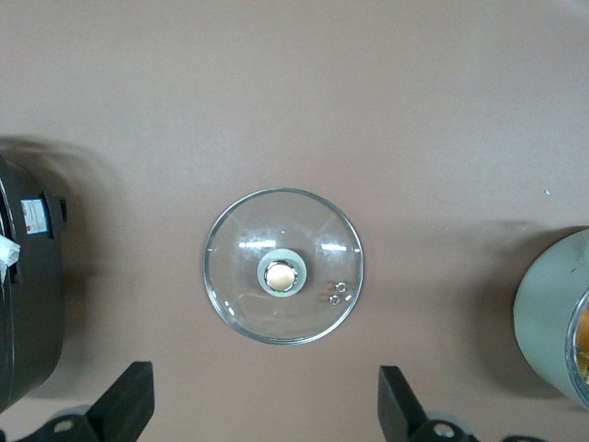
fingertip plane to the lid = 35.9 cm.
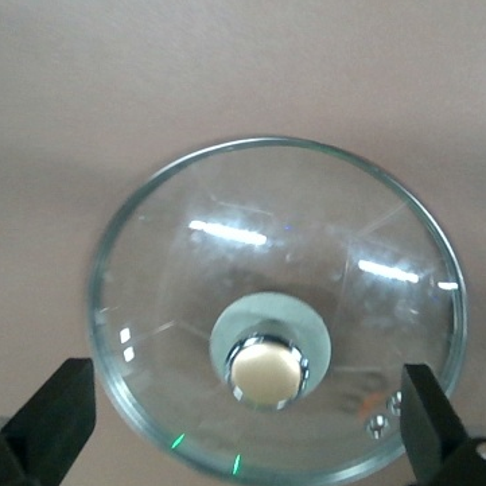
fingertip plane to the lid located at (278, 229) = 15.8 cm.
